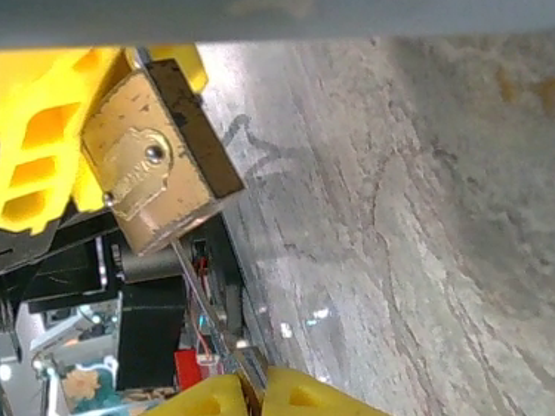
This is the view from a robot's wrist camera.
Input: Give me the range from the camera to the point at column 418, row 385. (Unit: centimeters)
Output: about 11.2 centimeters
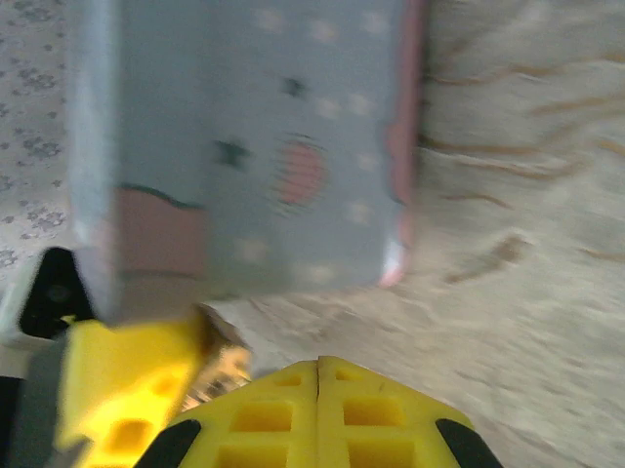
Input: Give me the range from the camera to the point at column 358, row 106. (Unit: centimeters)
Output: about 9.1 centimeters
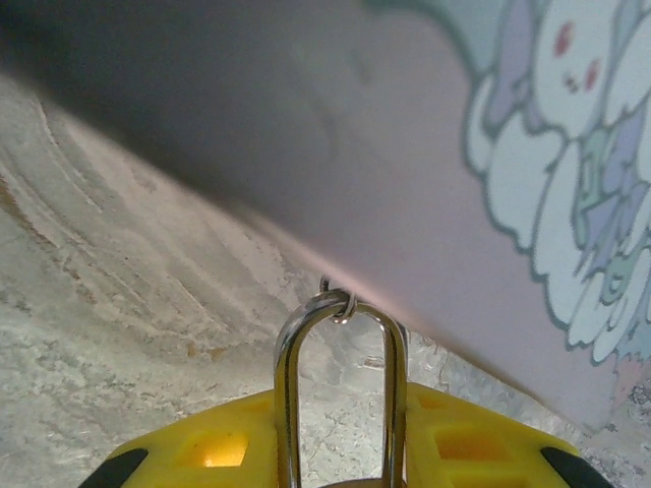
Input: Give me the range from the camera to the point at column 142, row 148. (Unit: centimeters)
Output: about 8.1 centimeters
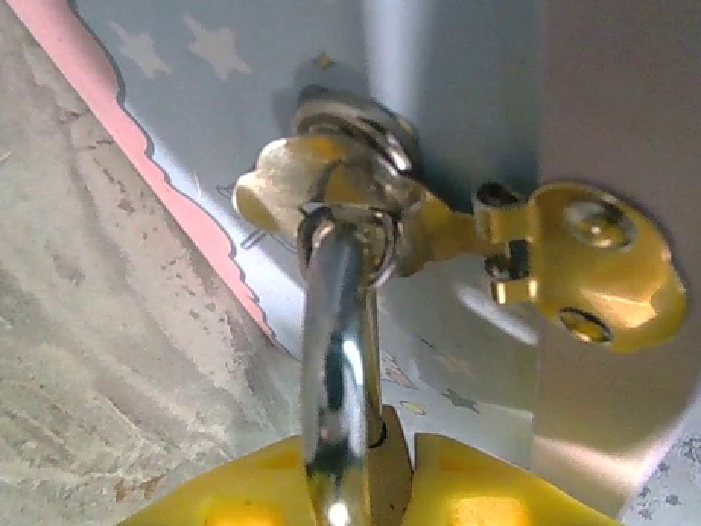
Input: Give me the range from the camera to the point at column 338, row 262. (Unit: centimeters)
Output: about 6.1 centimeters
